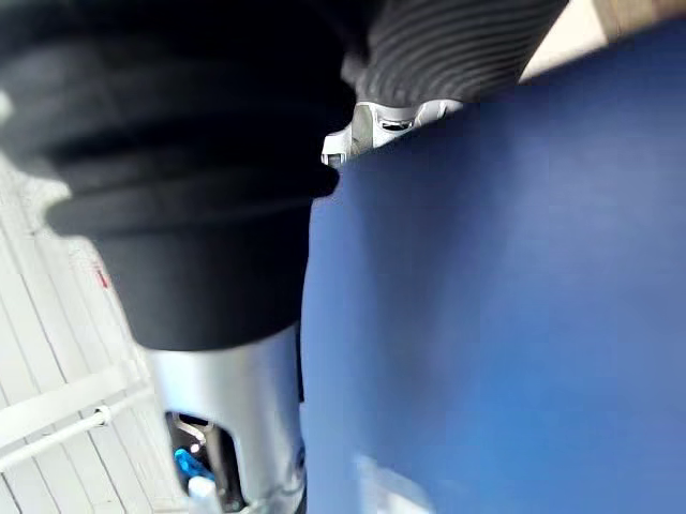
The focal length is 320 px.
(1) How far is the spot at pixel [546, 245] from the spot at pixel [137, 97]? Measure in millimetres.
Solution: 187 mm
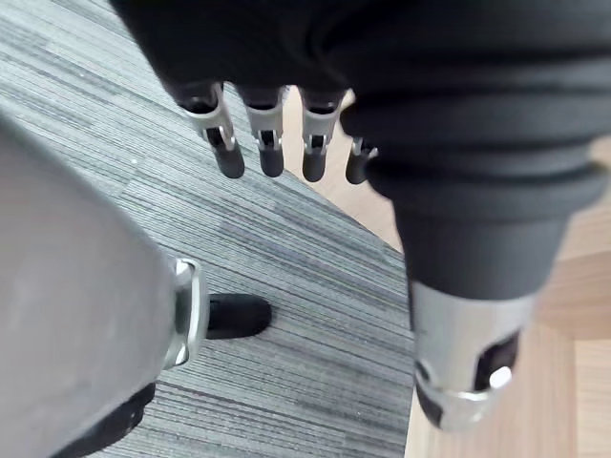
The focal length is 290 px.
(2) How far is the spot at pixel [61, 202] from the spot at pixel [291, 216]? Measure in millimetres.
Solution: 443 mm
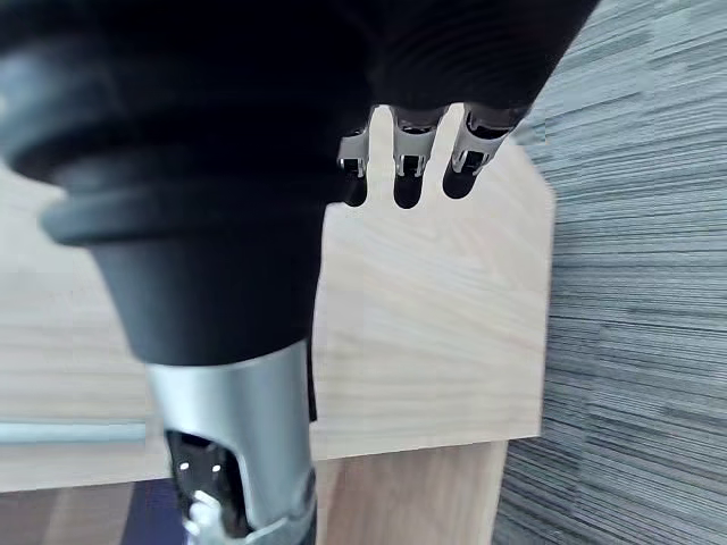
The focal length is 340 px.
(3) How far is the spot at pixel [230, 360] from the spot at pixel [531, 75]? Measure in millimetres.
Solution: 84 mm
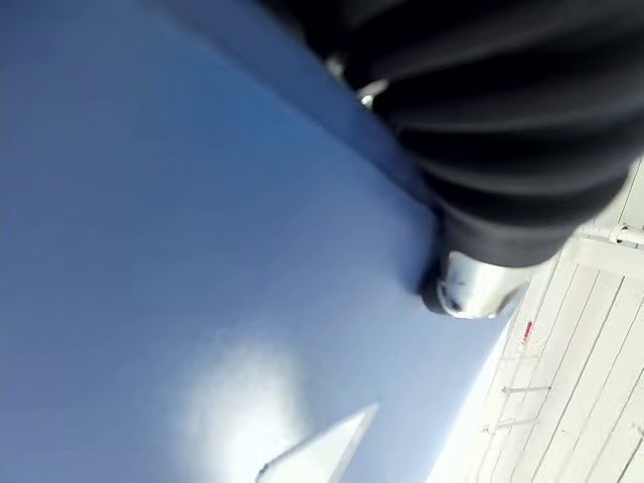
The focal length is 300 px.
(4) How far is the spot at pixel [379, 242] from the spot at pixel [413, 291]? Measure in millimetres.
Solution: 21 mm
